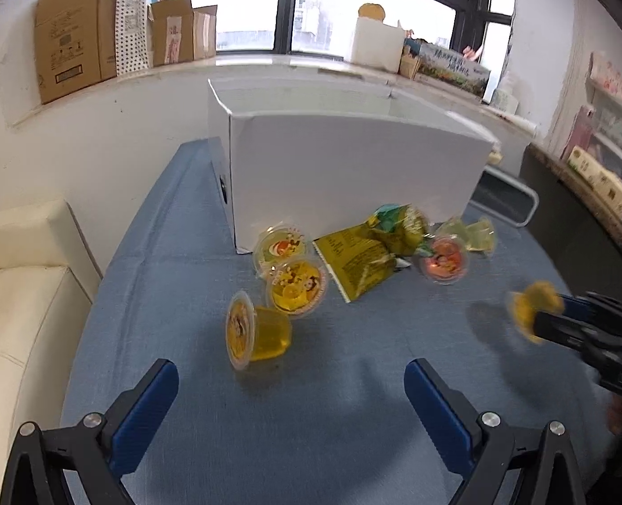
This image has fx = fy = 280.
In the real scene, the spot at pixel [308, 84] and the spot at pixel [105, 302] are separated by 35.1cm, point to point.
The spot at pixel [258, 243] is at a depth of 20.8cm.
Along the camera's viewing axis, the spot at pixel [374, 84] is 45.5cm out.
